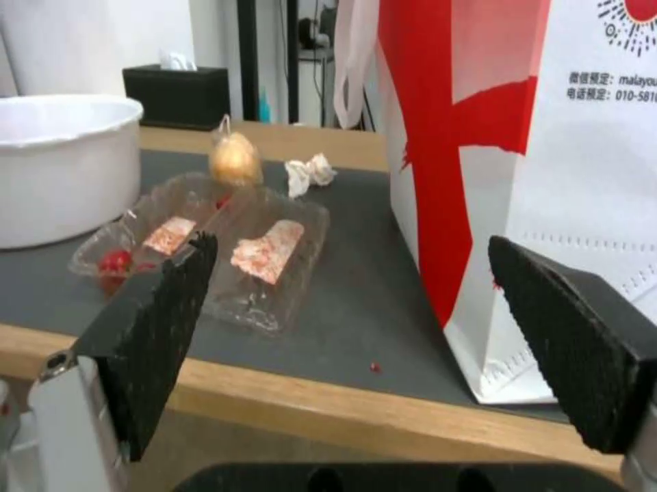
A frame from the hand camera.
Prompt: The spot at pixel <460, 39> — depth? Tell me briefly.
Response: 19.6 cm from the camera.

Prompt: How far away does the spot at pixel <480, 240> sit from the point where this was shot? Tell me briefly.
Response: Around 21.2 cm.

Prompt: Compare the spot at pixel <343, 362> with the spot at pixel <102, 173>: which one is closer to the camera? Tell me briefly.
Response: The spot at pixel <343, 362>.

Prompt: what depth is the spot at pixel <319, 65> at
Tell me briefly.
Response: 186.8 cm from the camera.

